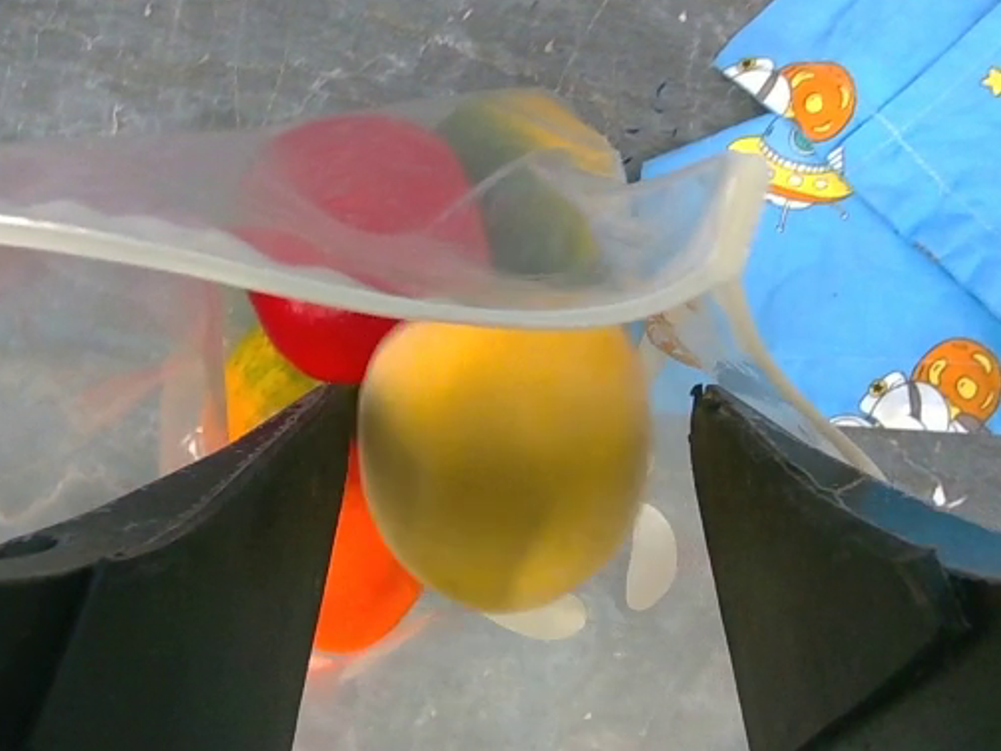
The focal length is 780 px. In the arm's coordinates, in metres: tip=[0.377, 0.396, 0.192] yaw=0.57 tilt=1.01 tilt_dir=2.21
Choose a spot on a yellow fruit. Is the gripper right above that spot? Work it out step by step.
Yellow fruit: pixel (500, 493)
Going straight down, the gripper lands at: (517, 395)
Error right in the picture ≈ -0.002 m
Error up in the picture ≈ -0.018 m
Picture right, in the arm's axes = (cos(yaw), sin(yaw)) = (cos(0.57), sin(0.57)) = (0.842, 0.540)
Picture up, in the arm's axes = (-sin(yaw), cos(yaw)) = (-0.540, 0.842)
Move = error right * picture right + error up * picture up = -0.002 * (0.842, 0.540) + (-0.018) * (-0.540, 0.842) = (0.008, -0.016) m
Target = tip + move = (0.377, 0.396) + (0.008, -0.016) = (0.385, 0.380) m
Length of the move = sqrt(0.008^2 + (-0.016)^2) = 0.018 m
Lined up (within 0.02 m)? 0.018 < 0.02, so yes
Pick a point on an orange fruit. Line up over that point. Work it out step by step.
Orange fruit: pixel (369, 594)
Going straight down, the gripper lands at: (517, 395)
Error right in the picture ≈ -0.055 m
Error up in the picture ≈ -0.061 m
Picture right, in the arm's axes = (cos(yaw), sin(yaw)) = (cos(0.57), sin(0.57)) = (0.842, 0.540)
Picture up, in the arm's axes = (-sin(yaw), cos(yaw)) = (-0.540, 0.842)
Move = error right * picture right + error up * picture up = -0.055 * (0.842, 0.540) + (-0.061) * (-0.540, 0.842) = (-0.013, -0.081) m
Target = tip + move = (0.377, 0.396) + (-0.013, -0.081) = (0.364, 0.315) m
Length of the move = sqrt((-0.013)^2 + (-0.081)^2) = 0.082 m
Lined up before moving (within 0.02 m)? 0.082 >= 0.02, so no
